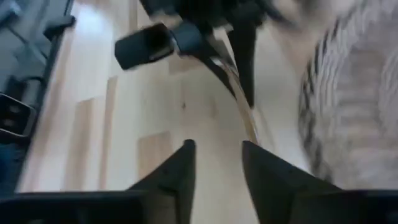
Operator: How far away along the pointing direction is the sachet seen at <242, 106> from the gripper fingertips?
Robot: 7.9 centimetres.
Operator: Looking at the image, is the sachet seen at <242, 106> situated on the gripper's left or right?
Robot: Right.
